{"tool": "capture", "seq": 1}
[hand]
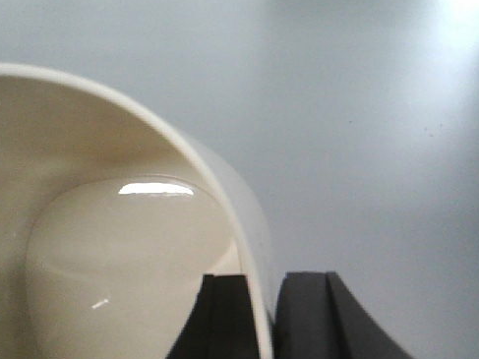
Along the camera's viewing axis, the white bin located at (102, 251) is 0.6 ft out.
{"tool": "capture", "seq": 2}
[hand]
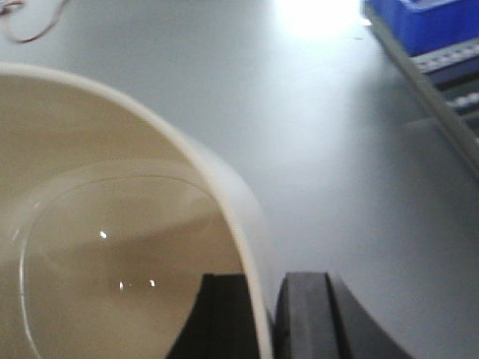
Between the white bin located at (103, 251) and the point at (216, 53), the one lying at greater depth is the point at (216, 53).
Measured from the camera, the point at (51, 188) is 0.6 ft away.
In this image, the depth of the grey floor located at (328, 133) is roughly 5.0 ft.
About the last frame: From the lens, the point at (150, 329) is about 0.6 ft away.
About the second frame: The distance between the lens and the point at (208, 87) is 5.6 ft.
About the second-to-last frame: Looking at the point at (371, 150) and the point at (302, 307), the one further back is the point at (371, 150).
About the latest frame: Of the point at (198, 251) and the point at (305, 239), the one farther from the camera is the point at (305, 239).
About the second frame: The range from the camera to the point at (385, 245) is 4.1 ft.
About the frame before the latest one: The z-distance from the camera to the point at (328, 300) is 0.3 ft.
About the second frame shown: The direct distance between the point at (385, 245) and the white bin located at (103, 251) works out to 3.8 ft.
